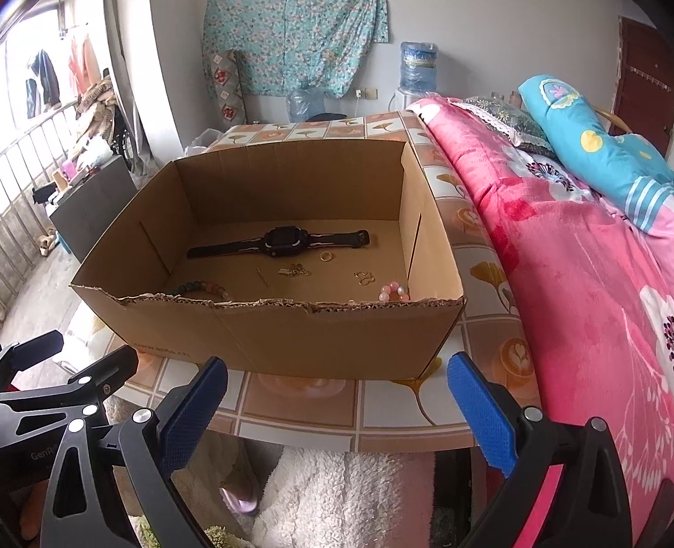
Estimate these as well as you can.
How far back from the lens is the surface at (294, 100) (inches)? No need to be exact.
63 inches
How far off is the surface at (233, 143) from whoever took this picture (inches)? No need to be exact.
24 inches
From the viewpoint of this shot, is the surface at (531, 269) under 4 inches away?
No
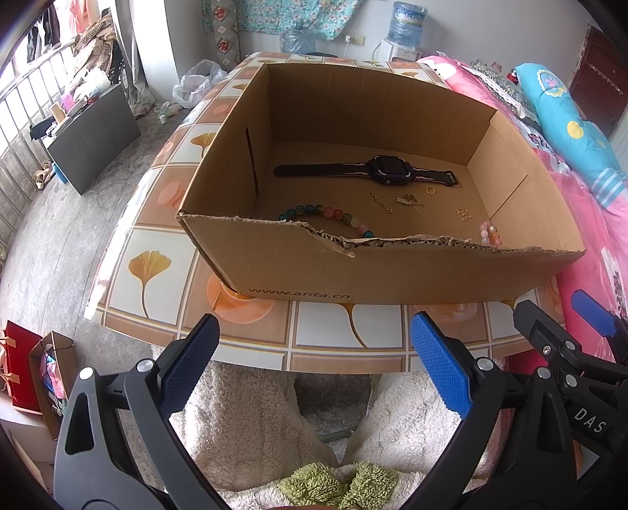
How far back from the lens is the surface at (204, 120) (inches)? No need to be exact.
13 inches
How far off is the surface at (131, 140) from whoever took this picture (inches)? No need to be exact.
41 inches
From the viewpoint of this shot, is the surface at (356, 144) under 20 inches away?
Yes
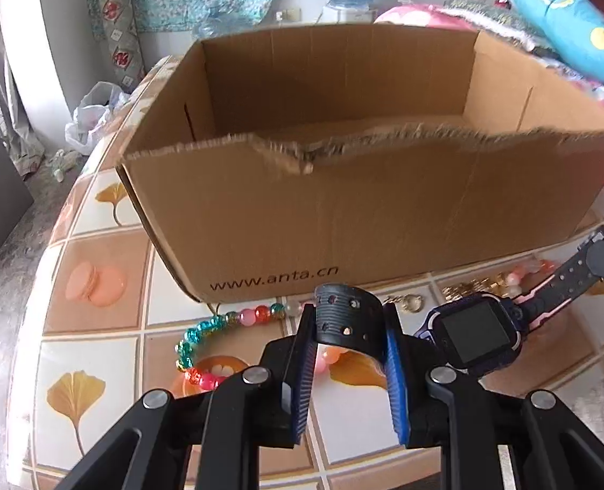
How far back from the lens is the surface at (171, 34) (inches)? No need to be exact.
62 inches
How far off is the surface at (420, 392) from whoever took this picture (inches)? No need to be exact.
3 inches
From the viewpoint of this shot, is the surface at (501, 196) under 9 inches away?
Yes
